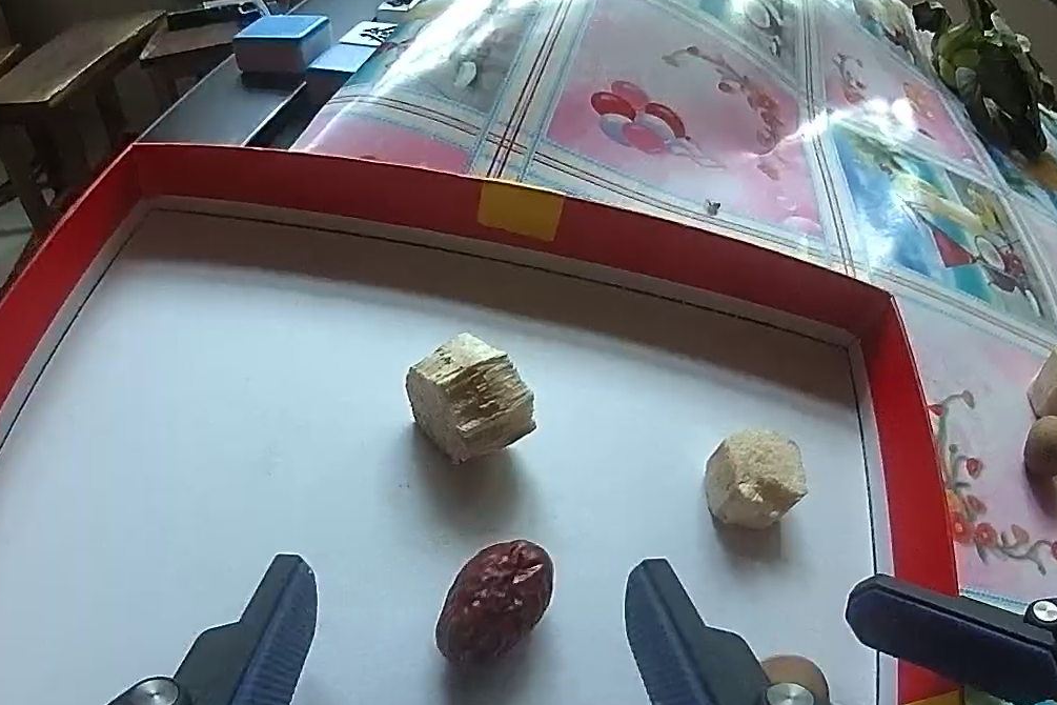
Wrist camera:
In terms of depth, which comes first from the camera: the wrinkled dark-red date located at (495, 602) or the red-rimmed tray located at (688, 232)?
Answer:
wrinkled dark-red date
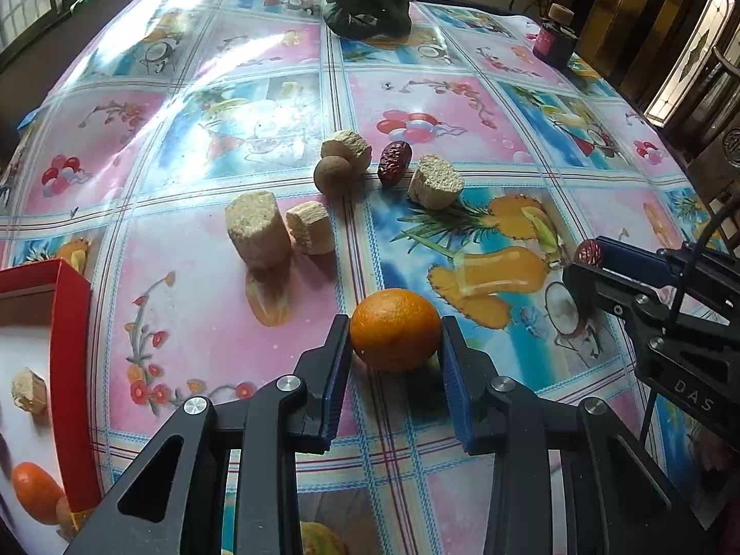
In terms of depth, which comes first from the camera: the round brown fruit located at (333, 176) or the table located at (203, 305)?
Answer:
table
